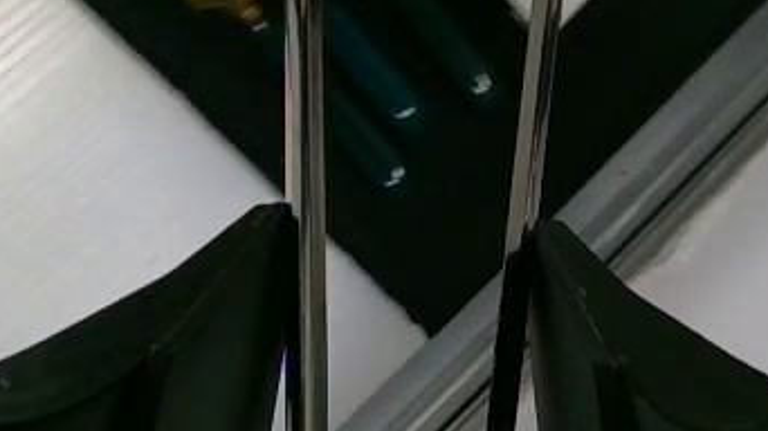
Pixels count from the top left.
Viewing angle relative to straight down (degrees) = 21
